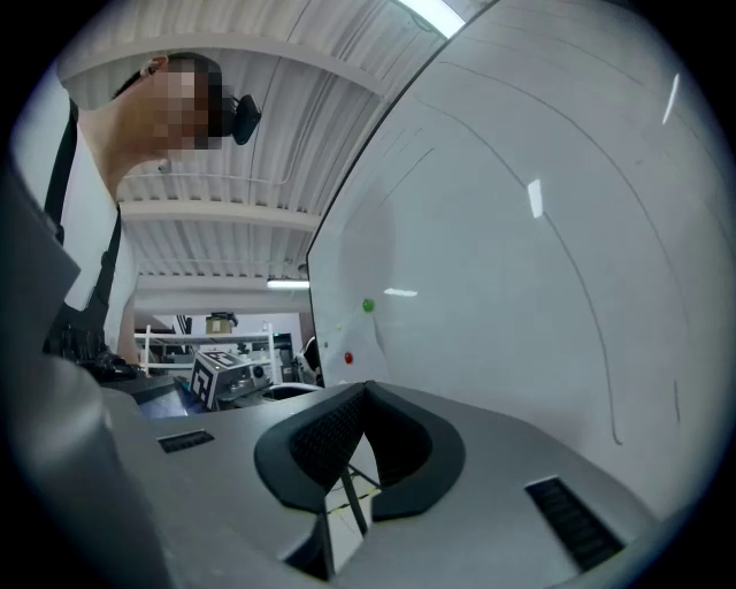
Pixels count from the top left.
foreground pick, pixel (270,197) vs the board seen at (518,287) - the board seen at (518,287)
pixel (507,380) depth from viewpoint - 158 millimeters
range the board seen at (518,287) to pixel (270,197) - 2277 millimeters
pixel (232,155) z distance from camera - 1103 millimeters
